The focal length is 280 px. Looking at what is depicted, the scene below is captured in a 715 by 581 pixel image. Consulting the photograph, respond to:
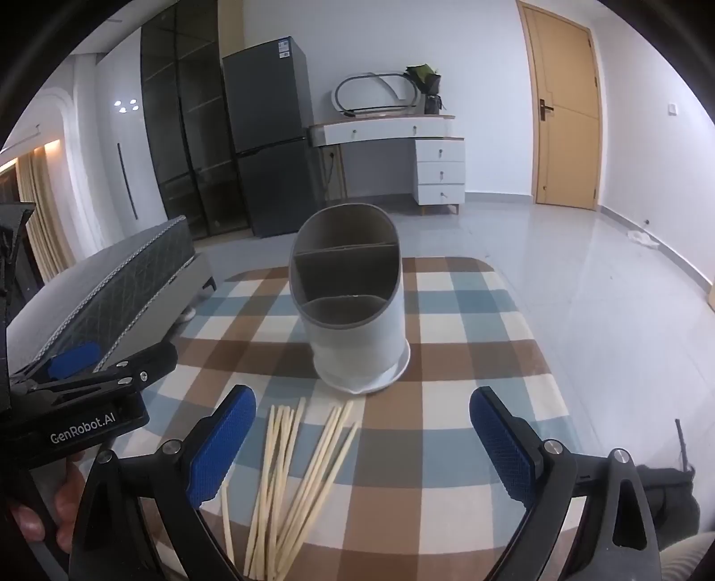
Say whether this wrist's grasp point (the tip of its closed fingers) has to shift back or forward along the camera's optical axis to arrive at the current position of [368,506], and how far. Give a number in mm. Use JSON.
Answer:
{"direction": "forward", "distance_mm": 67}

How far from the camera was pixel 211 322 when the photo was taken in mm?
447

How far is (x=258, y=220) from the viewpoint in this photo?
68.97 inches

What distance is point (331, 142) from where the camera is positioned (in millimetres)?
1485

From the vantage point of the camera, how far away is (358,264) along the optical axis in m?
0.27

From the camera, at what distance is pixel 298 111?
1323mm

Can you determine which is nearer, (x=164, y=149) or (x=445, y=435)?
(x=445, y=435)

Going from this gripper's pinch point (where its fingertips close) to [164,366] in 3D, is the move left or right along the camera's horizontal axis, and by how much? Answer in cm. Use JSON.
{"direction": "left", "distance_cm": 11.3}

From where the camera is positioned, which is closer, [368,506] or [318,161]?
[368,506]

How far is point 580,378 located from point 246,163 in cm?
204.4

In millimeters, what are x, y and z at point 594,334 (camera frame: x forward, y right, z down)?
(752, 843, 88)

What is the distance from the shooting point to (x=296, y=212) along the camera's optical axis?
1743 millimetres

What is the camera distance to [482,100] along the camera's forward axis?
1602mm

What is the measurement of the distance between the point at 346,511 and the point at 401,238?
1.49 metres

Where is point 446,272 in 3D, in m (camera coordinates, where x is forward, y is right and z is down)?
(0.495, 0.152, -0.070)

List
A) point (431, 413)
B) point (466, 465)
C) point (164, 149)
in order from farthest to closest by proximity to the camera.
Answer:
point (164, 149), point (431, 413), point (466, 465)

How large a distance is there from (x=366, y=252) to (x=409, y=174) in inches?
82.07

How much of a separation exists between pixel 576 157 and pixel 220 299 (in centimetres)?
302.3

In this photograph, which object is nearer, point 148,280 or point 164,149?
point 148,280

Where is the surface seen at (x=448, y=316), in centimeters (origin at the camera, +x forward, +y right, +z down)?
(39.3, 12.3, 0.9)

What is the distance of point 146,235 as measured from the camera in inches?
33.88

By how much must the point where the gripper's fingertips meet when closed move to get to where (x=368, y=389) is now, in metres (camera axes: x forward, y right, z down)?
(0.156, 0.002, 0.047)

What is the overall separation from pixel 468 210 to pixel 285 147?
1.39 meters

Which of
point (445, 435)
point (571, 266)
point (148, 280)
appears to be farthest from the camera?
point (571, 266)

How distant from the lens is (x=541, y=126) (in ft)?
5.41

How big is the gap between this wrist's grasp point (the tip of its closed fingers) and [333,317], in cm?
13.5

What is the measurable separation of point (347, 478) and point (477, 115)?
246.3cm
